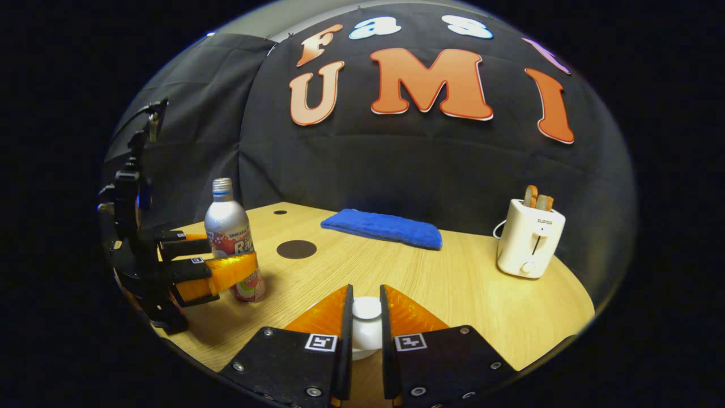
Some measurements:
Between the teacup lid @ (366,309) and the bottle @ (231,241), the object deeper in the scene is the bottle.
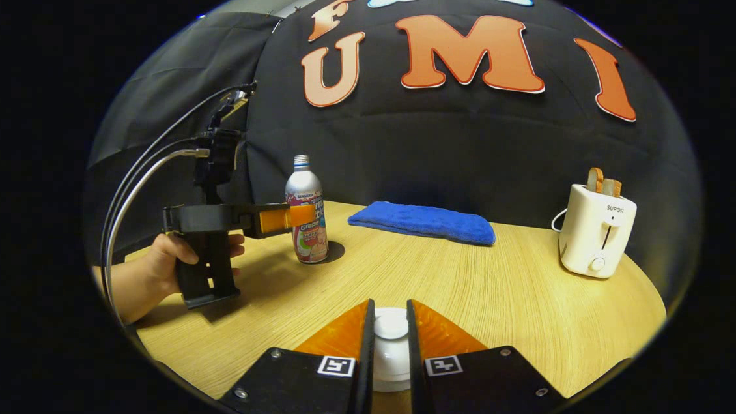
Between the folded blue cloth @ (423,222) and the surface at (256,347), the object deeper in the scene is the folded blue cloth @ (423,222).
